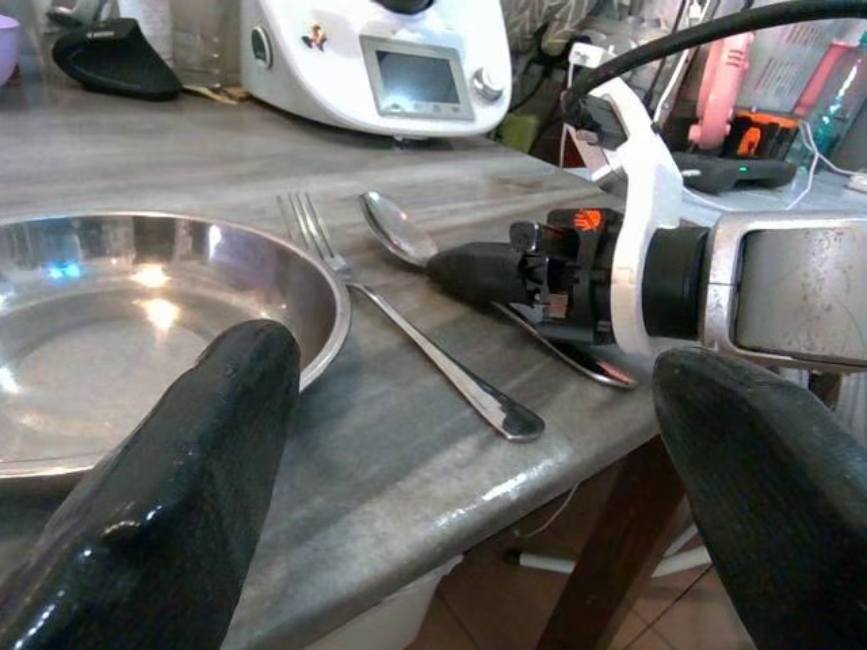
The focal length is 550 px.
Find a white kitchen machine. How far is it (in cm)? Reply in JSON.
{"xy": [401, 68], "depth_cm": 52.4}
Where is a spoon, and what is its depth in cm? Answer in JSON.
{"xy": [404, 240], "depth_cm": 29.7}
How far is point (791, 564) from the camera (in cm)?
6.5
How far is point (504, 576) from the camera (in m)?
0.889
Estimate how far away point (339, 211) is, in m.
0.356
